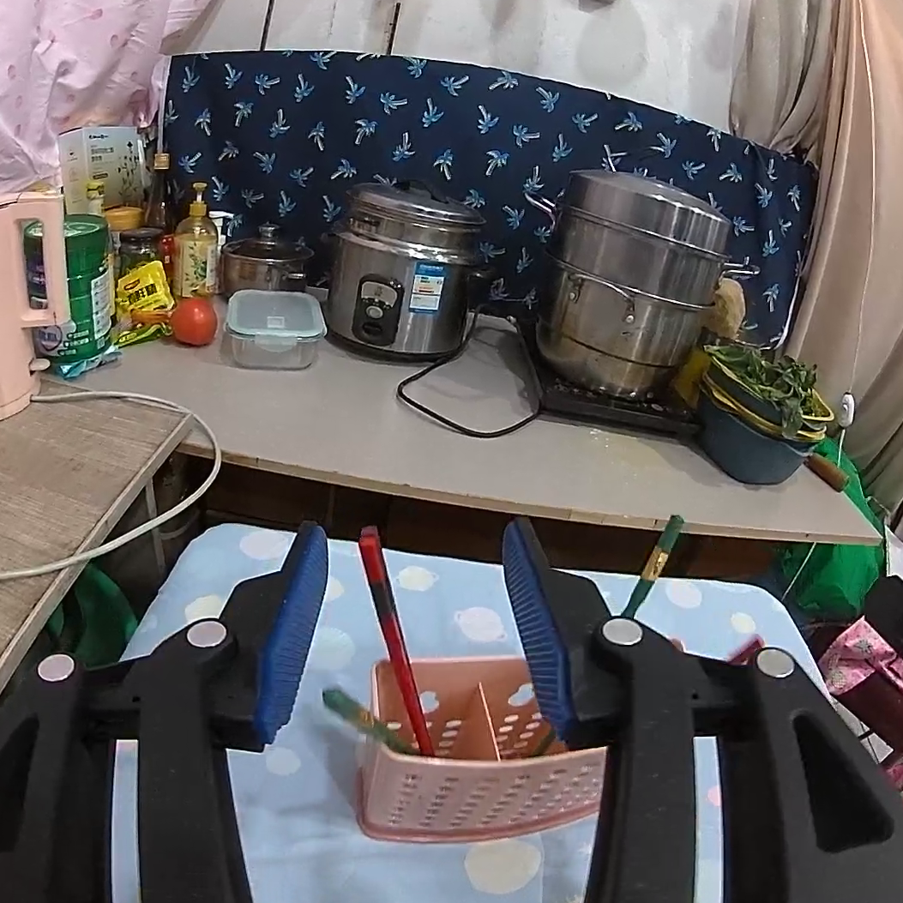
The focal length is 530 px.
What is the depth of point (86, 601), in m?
0.544
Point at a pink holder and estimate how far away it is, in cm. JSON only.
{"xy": [480, 788], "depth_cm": 21.2}
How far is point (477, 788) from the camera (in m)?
0.212
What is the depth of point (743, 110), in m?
0.920
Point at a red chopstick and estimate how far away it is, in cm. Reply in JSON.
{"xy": [376, 571], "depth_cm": 22.1}
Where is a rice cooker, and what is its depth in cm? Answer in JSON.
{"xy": [409, 273], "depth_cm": 77.2}
